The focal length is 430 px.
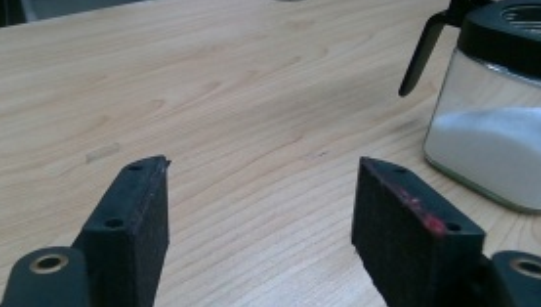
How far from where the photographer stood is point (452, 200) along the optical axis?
230 millimetres

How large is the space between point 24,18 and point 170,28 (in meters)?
1.306

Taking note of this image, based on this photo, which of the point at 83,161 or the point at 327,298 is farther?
the point at 83,161

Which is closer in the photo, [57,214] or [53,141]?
[57,214]

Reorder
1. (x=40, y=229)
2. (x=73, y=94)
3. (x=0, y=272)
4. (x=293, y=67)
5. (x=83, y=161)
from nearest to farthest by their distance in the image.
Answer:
1. (x=0, y=272)
2. (x=40, y=229)
3. (x=83, y=161)
4. (x=73, y=94)
5. (x=293, y=67)

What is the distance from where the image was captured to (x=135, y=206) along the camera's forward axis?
77mm

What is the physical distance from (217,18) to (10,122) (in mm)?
251

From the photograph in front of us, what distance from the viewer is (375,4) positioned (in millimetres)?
513

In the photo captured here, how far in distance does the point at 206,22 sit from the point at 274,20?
7.2cm

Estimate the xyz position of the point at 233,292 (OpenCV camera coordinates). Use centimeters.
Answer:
(-1.6, 5.7, 17.2)

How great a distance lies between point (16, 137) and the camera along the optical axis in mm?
251

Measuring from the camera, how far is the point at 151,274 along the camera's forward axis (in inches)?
3.25

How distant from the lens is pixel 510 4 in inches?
9.05

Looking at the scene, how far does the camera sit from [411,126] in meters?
0.290

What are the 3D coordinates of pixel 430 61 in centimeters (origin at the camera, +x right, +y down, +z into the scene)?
(13.4, -7.8, 38.1)

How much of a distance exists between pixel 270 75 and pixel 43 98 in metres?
0.173

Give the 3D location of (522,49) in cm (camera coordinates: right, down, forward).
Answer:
(10.5, -4.3, 19.3)

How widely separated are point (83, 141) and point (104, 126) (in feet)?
0.069

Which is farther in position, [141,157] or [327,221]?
[141,157]

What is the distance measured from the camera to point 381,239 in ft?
0.305

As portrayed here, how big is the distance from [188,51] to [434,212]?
1.082ft

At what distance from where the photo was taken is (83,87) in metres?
0.311

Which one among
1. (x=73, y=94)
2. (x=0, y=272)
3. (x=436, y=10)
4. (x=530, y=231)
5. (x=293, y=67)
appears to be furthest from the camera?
(x=436, y=10)
